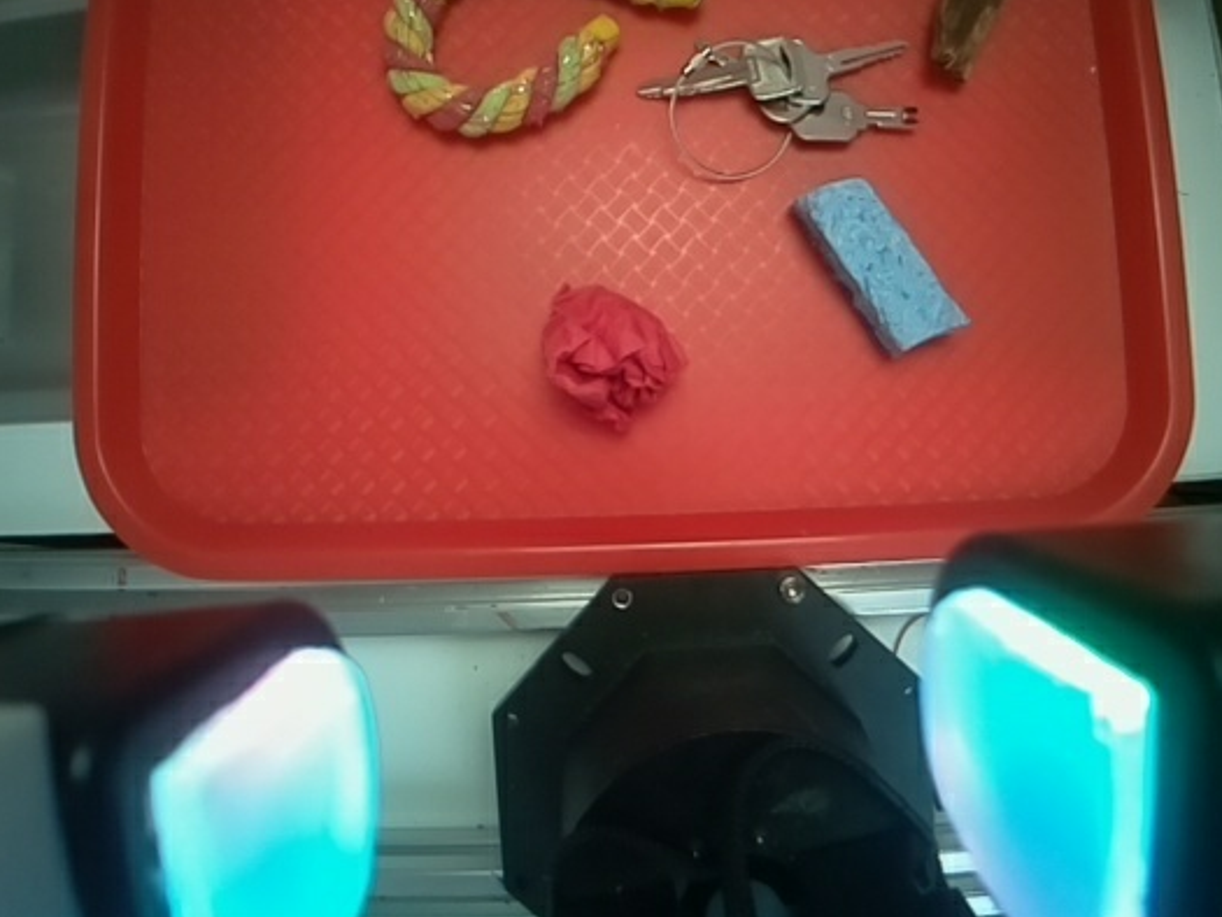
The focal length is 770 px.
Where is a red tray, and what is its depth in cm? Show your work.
Position in the image: (157, 485)
Edge pixels: (80, 193), (1171, 193)
Size in the image = 1171 - 80 = 1091 px
Physical size ~ 41.4 cm
Distance = focal length * physical size / size in the image = 770 * 41.4 / 1091 = 29.2 cm
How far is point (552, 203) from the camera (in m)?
0.29
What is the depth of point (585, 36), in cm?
27.5
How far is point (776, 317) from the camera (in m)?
0.29
